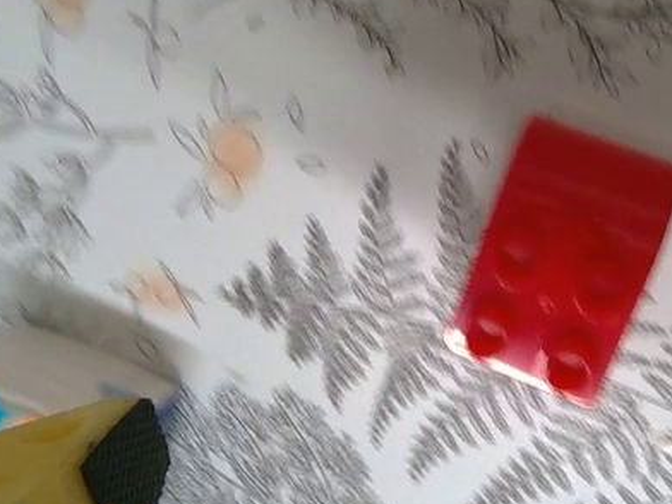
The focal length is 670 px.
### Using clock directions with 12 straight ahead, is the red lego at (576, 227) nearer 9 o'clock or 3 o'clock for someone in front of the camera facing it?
9 o'clock

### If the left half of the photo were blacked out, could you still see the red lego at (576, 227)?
yes

